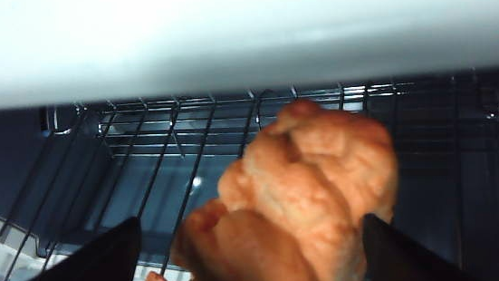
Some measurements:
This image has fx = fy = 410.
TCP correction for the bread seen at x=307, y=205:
0.014 m right; 0.014 m up
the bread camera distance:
0.110 m
